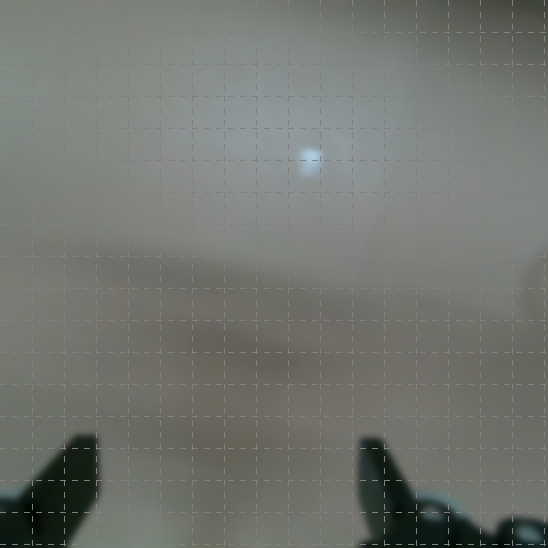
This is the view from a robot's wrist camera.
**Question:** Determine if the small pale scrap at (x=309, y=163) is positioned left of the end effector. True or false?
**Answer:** False.

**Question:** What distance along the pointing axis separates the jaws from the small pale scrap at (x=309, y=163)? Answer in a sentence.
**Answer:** The small pale scrap at (x=309, y=163) is 39.2 cm ahead.

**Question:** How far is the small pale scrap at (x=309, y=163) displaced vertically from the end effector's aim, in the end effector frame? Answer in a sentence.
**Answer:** Offset is 16.9 cm up.

